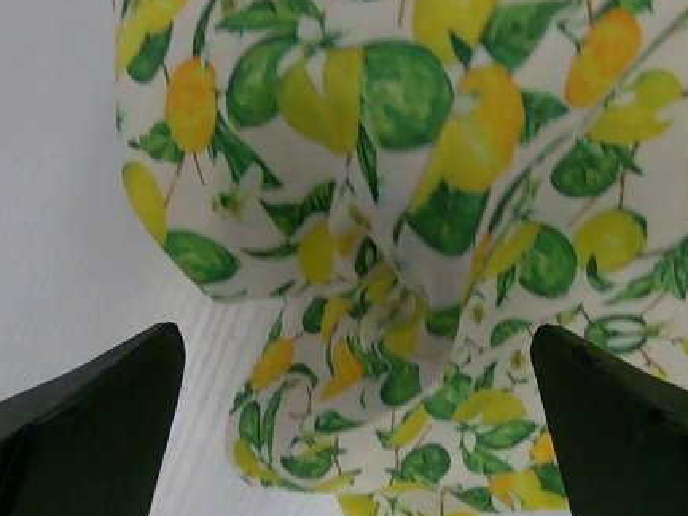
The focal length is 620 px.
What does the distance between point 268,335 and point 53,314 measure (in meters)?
0.097

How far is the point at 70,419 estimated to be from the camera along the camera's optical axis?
97 mm

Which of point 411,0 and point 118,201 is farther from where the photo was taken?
point 118,201

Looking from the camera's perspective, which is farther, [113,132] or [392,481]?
[113,132]

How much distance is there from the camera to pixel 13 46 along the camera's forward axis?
0.288 meters

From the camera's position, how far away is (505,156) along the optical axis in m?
0.121

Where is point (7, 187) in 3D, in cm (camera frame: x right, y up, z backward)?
(-15.2, 3.2, -28.5)

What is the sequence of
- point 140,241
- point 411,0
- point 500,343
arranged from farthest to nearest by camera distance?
point 140,241, point 500,343, point 411,0

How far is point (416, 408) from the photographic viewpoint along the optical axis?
0.219 m

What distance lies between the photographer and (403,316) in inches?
6.02

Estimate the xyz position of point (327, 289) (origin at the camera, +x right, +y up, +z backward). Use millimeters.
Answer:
(-5, -9, -174)

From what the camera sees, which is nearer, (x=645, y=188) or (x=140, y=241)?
(x=645, y=188)

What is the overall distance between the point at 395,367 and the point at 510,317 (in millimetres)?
52

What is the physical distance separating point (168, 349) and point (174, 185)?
1.64 inches

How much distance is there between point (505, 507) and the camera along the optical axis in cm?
27.3

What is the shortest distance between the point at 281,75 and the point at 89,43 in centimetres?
19.8

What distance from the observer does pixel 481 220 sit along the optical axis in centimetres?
12.6

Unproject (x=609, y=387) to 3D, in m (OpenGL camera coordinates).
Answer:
(0.047, -0.023, -0.107)

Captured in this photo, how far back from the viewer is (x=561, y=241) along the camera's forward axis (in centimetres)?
17.8

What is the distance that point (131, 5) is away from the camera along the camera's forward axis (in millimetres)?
173

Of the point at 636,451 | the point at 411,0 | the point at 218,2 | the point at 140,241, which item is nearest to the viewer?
the point at 636,451

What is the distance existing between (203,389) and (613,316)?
0.178 meters

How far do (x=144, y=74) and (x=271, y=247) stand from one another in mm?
56
